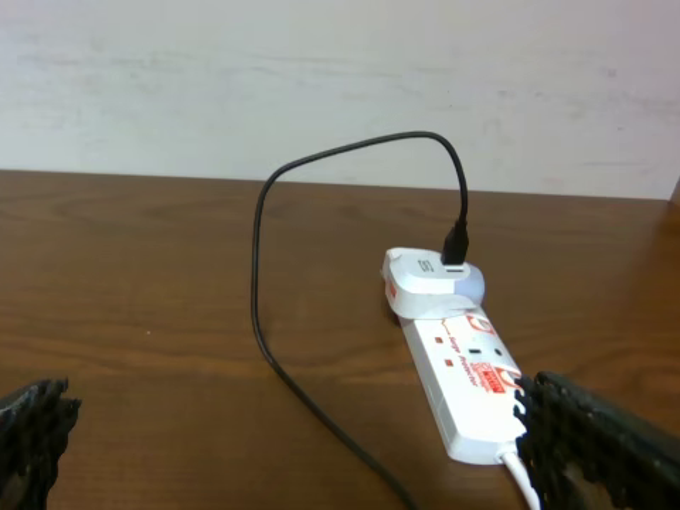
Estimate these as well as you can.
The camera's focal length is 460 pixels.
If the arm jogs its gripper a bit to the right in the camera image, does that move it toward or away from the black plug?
Toward

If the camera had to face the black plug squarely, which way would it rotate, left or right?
Right

